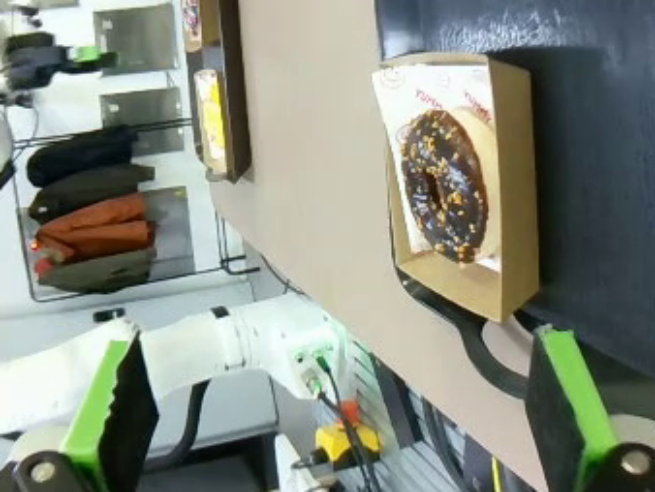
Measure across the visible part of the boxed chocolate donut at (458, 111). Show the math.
True span ≈ 14.9 cm
Edges: (450, 55), (462, 305)
Span in pixels = √((462 - 450)² + (305 - 55)²) = 250 px
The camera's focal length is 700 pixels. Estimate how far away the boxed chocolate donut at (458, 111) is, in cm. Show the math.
Distance from the camera = focal length · true span / span in pixels = 700 · 14.9 / 250 = 41.7 cm
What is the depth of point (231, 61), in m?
0.931
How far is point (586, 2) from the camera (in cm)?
32.1
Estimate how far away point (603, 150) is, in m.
0.323
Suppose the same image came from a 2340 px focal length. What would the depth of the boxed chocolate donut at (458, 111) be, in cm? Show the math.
Distance from the camera = focal length · true span / span in pixels = 2340 · 14.9 / 250 = 139.5 cm
